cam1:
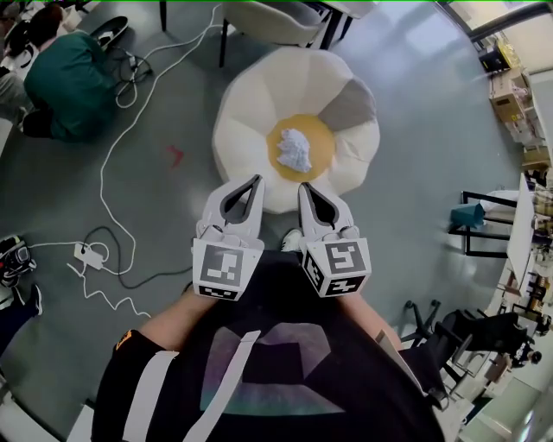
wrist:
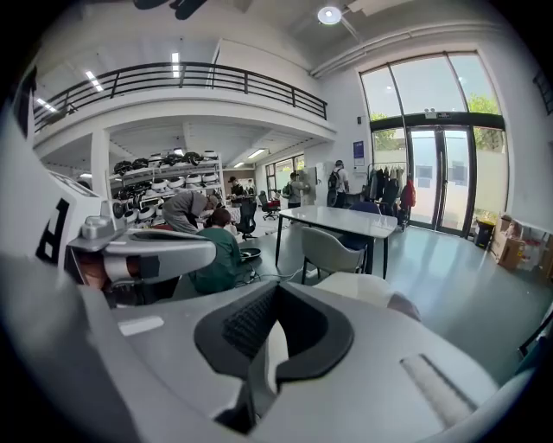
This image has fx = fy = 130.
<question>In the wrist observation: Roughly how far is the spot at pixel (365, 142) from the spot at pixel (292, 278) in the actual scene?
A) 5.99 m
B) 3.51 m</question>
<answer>B</answer>
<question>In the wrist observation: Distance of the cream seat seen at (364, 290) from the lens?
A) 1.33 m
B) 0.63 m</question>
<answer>B</answer>
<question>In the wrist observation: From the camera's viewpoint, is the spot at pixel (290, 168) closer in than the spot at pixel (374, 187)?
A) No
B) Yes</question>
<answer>A</answer>
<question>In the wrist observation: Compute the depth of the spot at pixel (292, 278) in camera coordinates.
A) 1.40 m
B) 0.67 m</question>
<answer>A</answer>
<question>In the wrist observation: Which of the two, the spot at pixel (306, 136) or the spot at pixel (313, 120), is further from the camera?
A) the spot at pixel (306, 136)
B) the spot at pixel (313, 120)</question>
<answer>A</answer>
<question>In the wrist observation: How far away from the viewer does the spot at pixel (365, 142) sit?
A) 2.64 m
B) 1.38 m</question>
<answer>A</answer>
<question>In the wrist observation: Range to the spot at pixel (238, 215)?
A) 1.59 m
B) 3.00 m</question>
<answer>B</answer>
